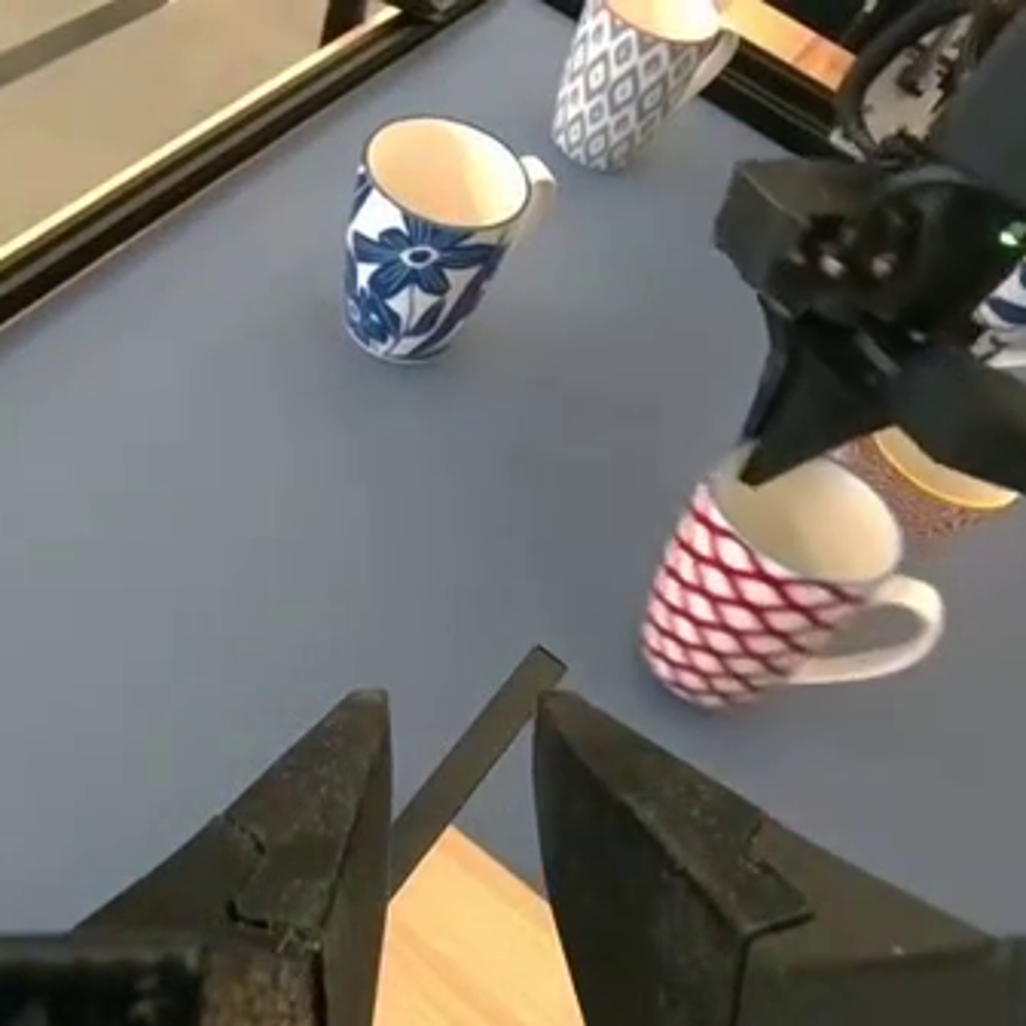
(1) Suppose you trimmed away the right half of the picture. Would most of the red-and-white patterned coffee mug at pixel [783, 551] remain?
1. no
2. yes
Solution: 1
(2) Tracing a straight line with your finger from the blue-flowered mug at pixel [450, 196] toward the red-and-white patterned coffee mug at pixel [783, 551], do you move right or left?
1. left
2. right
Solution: 2
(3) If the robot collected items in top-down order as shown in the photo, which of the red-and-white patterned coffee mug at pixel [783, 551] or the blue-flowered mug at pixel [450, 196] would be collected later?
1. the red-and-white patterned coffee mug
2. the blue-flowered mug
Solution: 1
